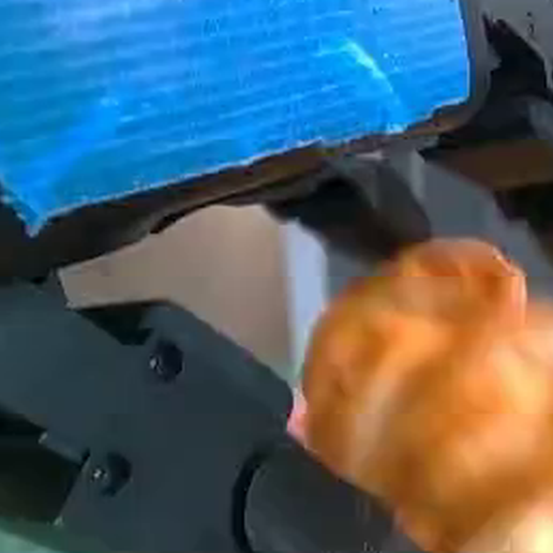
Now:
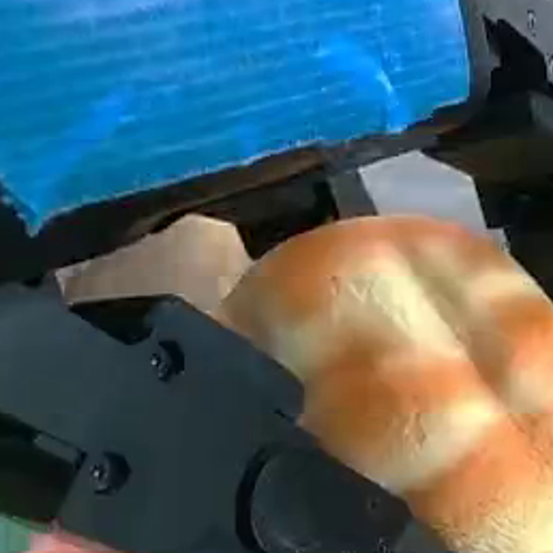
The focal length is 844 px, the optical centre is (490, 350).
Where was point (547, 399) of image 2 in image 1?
moved
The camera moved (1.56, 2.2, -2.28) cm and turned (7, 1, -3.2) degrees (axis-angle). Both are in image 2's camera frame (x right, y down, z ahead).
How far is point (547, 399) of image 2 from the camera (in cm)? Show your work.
In image 1: it moved, so can't triangulate
Estimated depth ≈ 12.9 cm
